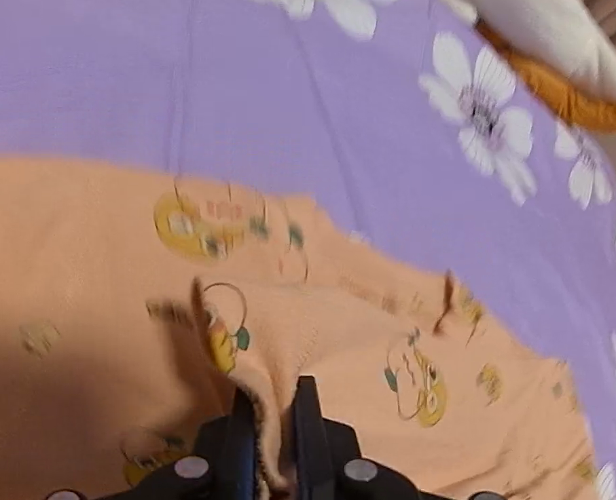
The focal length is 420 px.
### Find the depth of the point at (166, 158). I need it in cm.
About 17.8 centimeters.

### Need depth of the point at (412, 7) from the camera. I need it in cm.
About 44.3 centimeters.

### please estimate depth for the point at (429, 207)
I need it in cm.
About 29.3 centimeters.

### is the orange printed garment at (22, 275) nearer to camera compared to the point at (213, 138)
Yep.

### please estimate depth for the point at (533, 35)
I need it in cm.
About 52.5 centimeters.

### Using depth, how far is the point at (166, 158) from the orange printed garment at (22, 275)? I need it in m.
About 0.086 meters.

